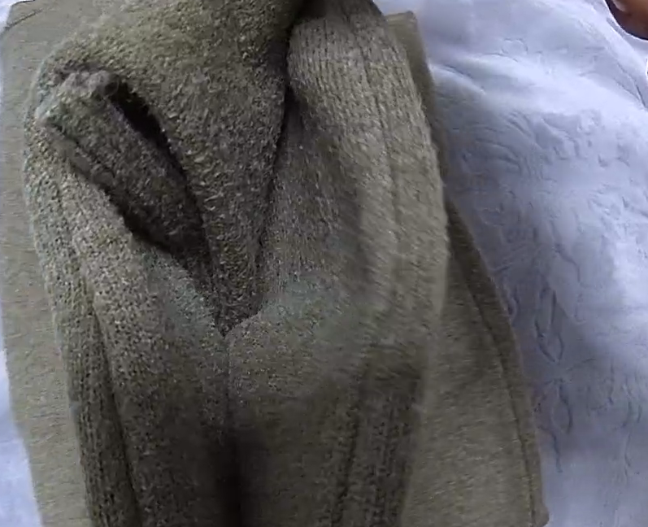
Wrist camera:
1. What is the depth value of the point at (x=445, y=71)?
246 mm
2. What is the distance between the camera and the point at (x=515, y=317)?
213 mm
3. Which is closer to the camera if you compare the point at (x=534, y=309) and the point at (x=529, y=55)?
the point at (x=534, y=309)
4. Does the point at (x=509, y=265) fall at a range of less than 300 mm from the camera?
yep
